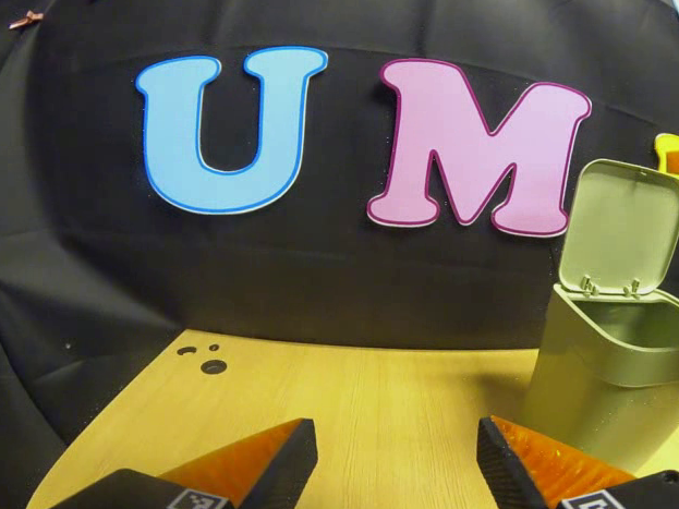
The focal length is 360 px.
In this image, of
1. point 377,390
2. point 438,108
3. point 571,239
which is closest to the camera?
point 571,239

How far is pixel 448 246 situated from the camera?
54.6 cm

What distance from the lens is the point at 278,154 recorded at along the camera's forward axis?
495mm

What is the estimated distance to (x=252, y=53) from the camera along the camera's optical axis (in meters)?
0.437

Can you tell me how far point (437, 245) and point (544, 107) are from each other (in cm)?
31.8

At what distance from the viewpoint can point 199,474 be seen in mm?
91

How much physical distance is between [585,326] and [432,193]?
32.0 cm

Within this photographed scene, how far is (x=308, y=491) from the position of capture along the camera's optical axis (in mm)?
343

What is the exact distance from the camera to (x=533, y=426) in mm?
356

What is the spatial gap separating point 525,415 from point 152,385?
2.069 ft

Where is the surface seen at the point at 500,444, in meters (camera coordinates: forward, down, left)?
(0.107, 0.085, -0.061)

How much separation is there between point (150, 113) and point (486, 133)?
536mm

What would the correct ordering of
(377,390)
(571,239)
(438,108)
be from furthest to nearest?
(377,390) > (438,108) > (571,239)

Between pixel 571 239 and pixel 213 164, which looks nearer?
pixel 571 239

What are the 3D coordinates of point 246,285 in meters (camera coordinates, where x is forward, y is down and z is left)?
(0.608, 0.060, 0.167)

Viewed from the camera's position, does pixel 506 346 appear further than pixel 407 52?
Yes

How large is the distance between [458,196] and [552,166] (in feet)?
0.566

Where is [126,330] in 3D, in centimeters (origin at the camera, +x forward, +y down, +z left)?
(65.7, 18.1, 48.1)

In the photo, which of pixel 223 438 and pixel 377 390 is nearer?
pixel 223 438

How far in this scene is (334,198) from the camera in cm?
52.7

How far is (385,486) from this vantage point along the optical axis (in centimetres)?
34.9

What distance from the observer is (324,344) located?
27.77 inches

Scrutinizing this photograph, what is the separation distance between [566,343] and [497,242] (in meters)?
0.263
